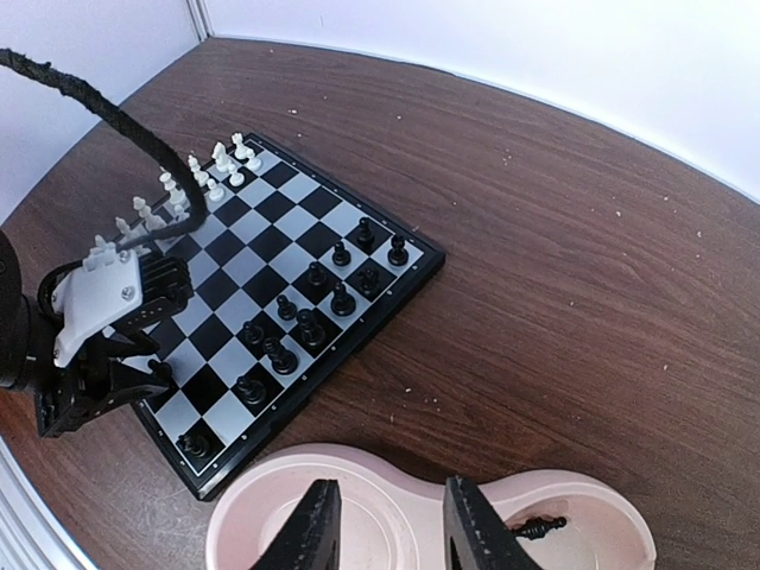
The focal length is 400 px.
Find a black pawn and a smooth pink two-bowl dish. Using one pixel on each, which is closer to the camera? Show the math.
Black pawn: at (397, 255), depth ~ 33.4 cm
Smooth pink two-bowl dish: at (392, 521), depth ~ 21.8 cm
Comparison: 21.8 < 33.4
Answer: smooth pink two-bowl dish
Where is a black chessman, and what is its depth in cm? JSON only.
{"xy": [283, 359], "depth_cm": 28.0}
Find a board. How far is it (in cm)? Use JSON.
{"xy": [276, 225], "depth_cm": 36.2}
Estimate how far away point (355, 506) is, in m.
0.242
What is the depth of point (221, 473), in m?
0.250
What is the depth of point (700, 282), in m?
0.333
